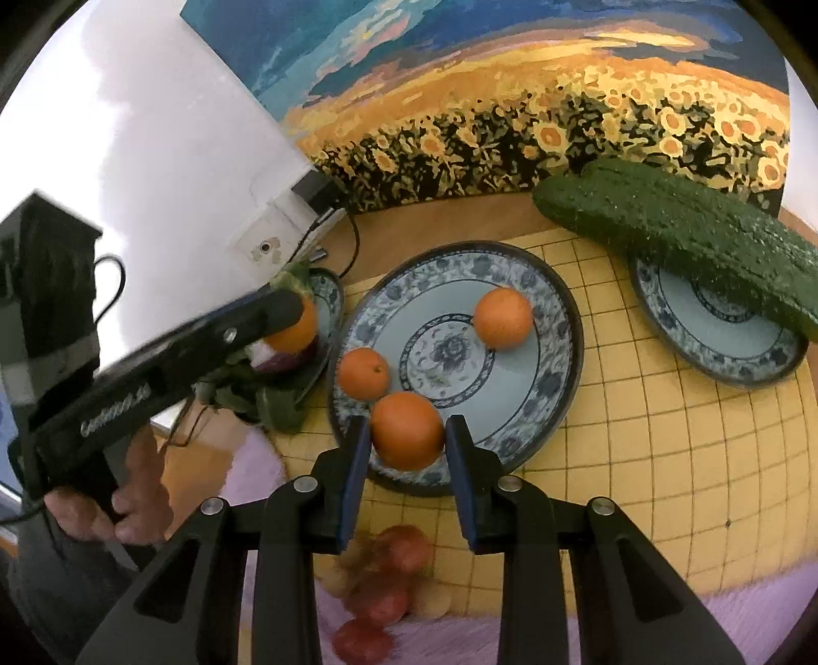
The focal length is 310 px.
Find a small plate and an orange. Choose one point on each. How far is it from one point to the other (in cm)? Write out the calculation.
Small plate: at (515, 396), depth ≈ 16.8 cm
Orange: at (407, 428), depth ≈ 11.5 cm
Difference in the image plane ≈ 6.0 cm
Depth difference = 16.8 - 11.5 = 5.3 cm
Total distance = sqrt(difference in the image plane^2 + depth difference^2) = sqrt(6.0^2 + 5.3^2) = 8.0 cm
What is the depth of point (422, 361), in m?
0.21
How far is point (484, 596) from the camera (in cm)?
12.3
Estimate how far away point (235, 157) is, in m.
0.29
